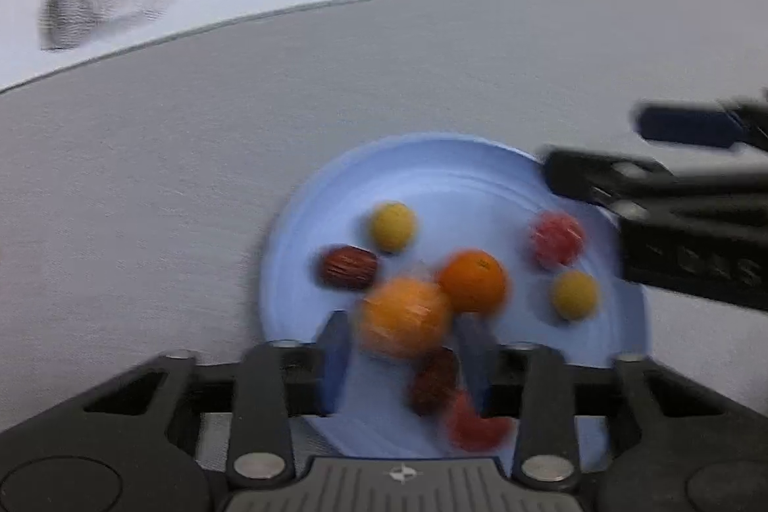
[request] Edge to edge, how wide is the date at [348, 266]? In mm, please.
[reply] 30
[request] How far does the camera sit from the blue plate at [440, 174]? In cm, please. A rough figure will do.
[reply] 29
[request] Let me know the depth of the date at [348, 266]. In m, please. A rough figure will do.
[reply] 0.24
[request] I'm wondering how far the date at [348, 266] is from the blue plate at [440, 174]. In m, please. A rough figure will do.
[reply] 0.09
